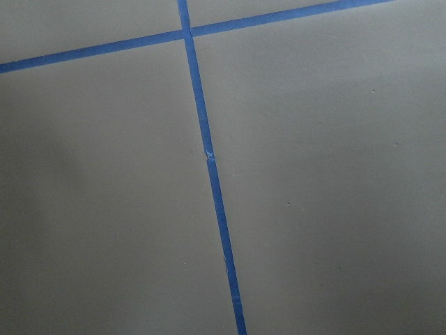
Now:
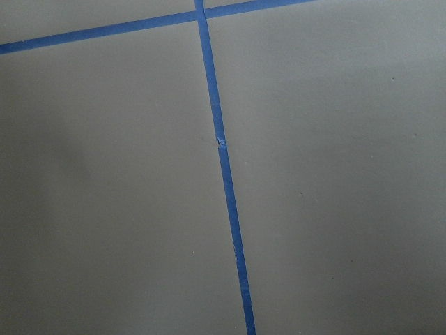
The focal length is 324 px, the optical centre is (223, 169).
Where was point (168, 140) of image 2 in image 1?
[158, 154]
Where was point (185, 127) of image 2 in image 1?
[174, 141]
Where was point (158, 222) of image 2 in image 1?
[150, 234]
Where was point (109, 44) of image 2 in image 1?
[100, 63]
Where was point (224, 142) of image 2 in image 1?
[212, 154]
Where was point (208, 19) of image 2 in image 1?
[194, 38]
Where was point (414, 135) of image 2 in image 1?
[396, 144]
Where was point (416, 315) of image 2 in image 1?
[404, 319]
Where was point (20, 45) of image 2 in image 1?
[14, 65]
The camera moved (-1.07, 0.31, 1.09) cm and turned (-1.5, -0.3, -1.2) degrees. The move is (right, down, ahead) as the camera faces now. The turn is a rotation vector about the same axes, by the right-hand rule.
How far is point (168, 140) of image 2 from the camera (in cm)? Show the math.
Same point in image 1: (158, 154)
Lens distortion: small
Without the rotation = (158, 154) rotated by (1.5, 0.3, 1.2) degrees = (160, 144)
Parallax in x = 160 - 168 = -8 px, too small to triangulate
Depth: about 35.0 cm
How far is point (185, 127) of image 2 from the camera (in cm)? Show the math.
Same point in image 1: (174, 141)
Lens distortion: small
Without the rotation = (174, 141) rotated by (1.5, 0.3, 1.2) degrees = (176, 131)
Parallax in x = 176 - 185 = -9 px, too small to triangulate
Depth: about 34.9 cm
